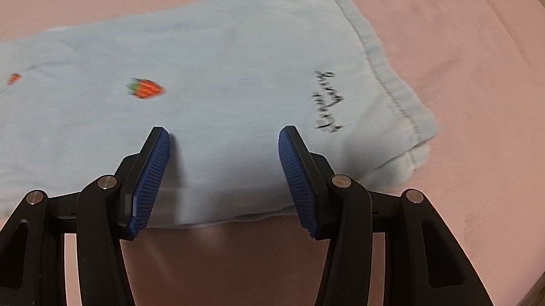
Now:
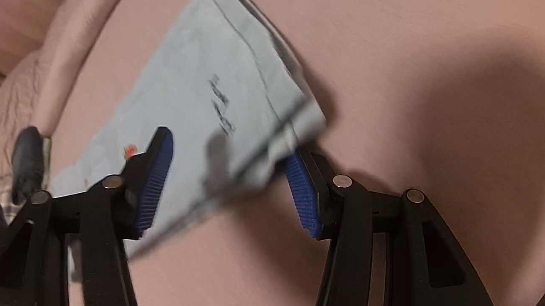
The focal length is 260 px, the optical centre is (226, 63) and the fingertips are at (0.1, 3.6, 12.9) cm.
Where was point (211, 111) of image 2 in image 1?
[308, 97]
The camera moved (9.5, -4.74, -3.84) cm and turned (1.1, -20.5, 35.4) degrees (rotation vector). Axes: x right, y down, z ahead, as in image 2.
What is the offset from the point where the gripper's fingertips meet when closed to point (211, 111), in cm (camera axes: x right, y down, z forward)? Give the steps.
Match in image 1: (308, 97)
Lens distortion: small
Corrected for the turn = (308, 97) rotated by (-1.1, 20.5, -35.4) degrees = (431, 12)
Disparity in x = 431 − 211 = 220 px
Pixels from centre = 431 − 226 = 205 px
Depth = (focal length × move right − pixels from centre × move ahead) ÷ disparity = (260 × 9.5 − 205 × (-3.84)) ÷ 220 = (2470 − (-787.2)) ÷ 220 = 3257.2 ÷ 220 = 14.8 cm
Right of the camera = (x − centre x) × depth ÷ focal length = (211 − 226) × 14.8 ÷ 260 = -0.9 cm
Down from the camera = (y − centre y) × depth ÷ focal length = (111 − 63) × 14.8 ÷ 260 = 2.7 cm
From the fingertips = (right, down, depth) − fingertips = (-0.9, 2.7, 14.8) − (0.1, 3.6, 12.9) = (-1.0, -0.9, 1.9) cm
Would closing now pinch that exact spot? no
